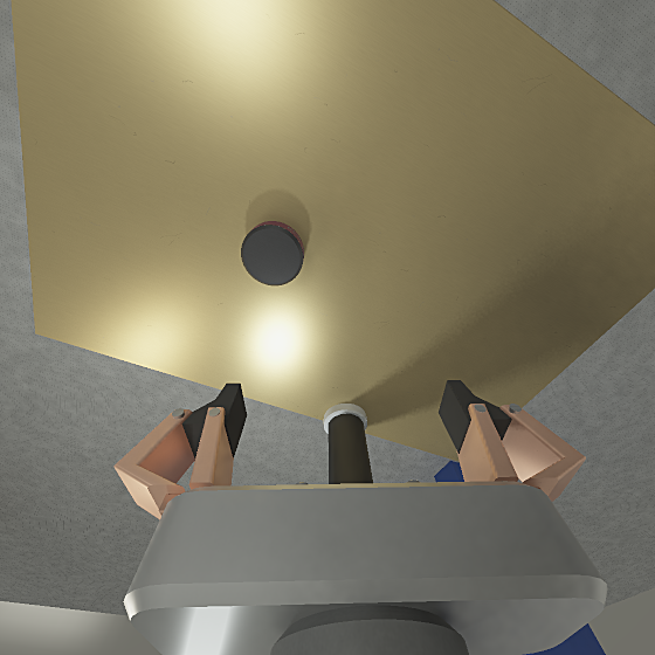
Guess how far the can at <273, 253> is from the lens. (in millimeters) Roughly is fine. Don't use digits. Three hundred eighty-five millimetres
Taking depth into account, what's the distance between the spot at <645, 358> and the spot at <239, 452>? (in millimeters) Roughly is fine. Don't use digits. Two thousand one hundred twenty-three millimetres
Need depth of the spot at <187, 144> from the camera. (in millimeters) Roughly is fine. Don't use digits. Three hundred fifty millimetres
